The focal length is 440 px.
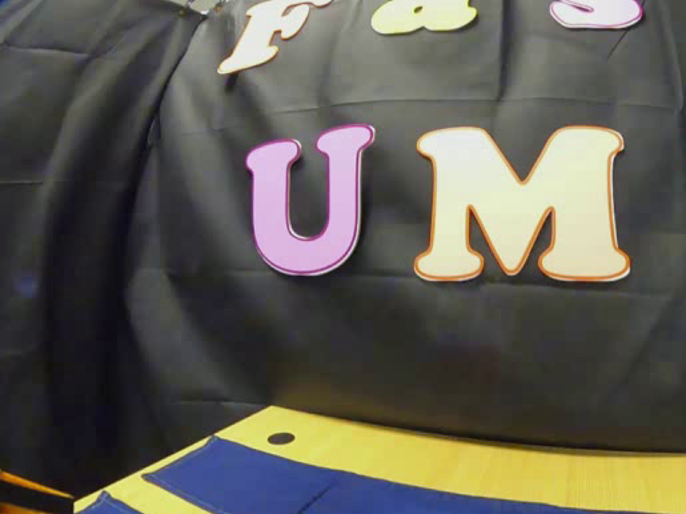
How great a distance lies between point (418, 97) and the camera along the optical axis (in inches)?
28.92

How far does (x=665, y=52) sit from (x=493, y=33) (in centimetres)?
31.4

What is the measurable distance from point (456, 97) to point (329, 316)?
0.504 metres

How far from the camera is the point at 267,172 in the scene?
2.859 ft

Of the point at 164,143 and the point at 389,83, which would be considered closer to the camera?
the point at 389,83

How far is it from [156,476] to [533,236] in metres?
0.753

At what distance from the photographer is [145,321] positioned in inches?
41.87

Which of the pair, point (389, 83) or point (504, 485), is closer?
point (504, 485)

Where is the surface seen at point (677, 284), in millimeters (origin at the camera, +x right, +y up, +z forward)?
(498, -25, 502)

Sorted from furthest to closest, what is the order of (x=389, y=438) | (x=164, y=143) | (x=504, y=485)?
(x=164, y=143), (x=389, y=438), (x=504, y=485)

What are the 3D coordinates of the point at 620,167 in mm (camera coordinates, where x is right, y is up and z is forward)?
(411, 183, 556)

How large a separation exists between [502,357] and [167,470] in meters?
0.613

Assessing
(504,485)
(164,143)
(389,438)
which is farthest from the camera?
(164,143)

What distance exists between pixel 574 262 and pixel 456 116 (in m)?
0.353

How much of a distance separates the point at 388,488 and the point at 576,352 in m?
0.380

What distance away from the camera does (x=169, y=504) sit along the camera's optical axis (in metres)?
0.498

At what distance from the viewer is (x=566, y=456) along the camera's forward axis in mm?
554

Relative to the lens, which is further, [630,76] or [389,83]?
[389,83]

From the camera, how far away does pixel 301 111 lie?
851mm

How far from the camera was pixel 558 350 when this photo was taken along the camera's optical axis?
593 millimetres

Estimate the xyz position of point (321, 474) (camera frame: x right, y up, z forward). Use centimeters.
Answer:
(-5.4, -37.0, 58.2)

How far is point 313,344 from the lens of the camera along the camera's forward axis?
2.672ft

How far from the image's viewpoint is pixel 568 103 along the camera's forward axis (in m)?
0.603
